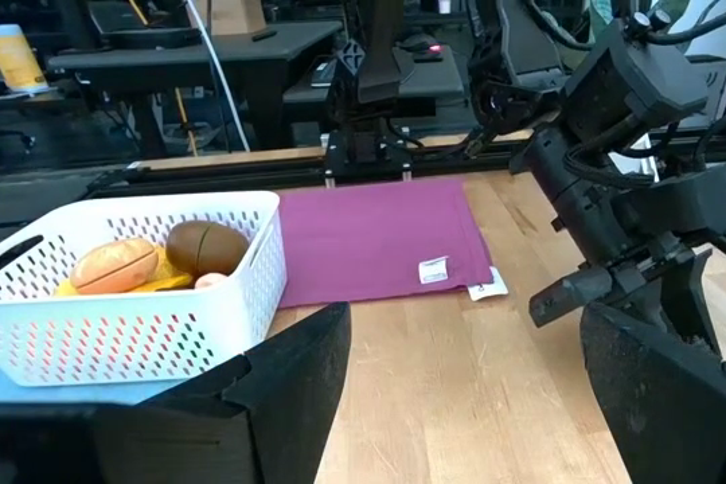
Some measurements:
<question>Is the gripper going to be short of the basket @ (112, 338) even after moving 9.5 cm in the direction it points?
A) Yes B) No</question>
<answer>A) Yes</answer>
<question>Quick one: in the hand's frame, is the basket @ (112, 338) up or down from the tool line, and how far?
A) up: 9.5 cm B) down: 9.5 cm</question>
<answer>B) down: 9.5 cm</answer>
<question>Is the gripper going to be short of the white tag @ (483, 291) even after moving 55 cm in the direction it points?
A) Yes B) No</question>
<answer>B) No</answer>
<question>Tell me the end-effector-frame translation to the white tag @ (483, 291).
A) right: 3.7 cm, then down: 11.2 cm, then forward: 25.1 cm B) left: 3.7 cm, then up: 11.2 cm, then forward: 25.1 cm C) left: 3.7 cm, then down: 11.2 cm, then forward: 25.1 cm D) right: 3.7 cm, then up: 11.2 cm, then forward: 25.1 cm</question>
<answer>A) right: 3.7 cm, then down: 11.2 cm, then forward: 25.1 cm</answer>
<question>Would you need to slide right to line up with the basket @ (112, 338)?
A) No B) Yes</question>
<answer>A) No</answer>
